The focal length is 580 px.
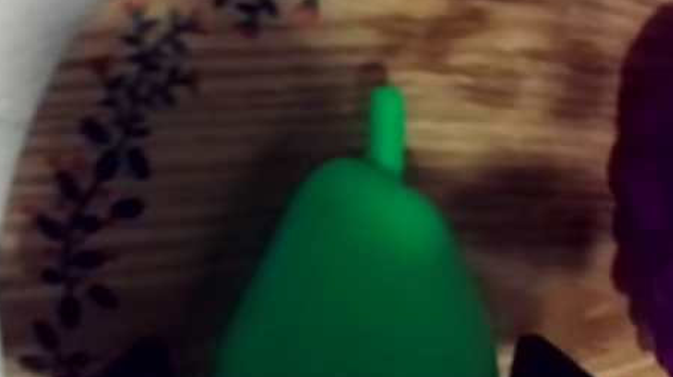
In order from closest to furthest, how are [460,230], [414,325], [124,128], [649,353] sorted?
[414,325], [124,128], [460,230], [649,353]

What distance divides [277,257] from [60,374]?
0.073 meters

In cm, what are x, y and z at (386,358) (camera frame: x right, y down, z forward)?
(0.8, 2.9, 9.6)

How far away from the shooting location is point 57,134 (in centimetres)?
11.5

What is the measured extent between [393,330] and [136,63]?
74 mm

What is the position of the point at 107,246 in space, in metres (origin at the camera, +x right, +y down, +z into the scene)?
(-0.052, 0.013, 0.124)

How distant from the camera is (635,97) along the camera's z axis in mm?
132

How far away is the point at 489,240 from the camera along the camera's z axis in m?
0.142

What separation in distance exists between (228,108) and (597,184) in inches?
3.74

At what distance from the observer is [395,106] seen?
0.365 ft

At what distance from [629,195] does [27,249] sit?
146 mm

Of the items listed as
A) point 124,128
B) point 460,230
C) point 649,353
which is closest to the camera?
point 124,128

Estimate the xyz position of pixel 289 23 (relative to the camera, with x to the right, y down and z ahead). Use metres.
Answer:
(-0.010, -0.034, 0.117)

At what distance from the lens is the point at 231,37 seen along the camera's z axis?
0.116m

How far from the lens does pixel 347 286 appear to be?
3.80 inches

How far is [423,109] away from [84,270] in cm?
8.6

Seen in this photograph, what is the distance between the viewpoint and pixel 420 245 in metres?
0.098

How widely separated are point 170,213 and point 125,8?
0.151 ft

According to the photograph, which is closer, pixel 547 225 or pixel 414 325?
pixel 414 325

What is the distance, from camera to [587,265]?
14.9cm

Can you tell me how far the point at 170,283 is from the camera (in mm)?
130

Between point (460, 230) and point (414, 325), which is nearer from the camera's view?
point (414, 325)

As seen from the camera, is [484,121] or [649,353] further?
[649,353]
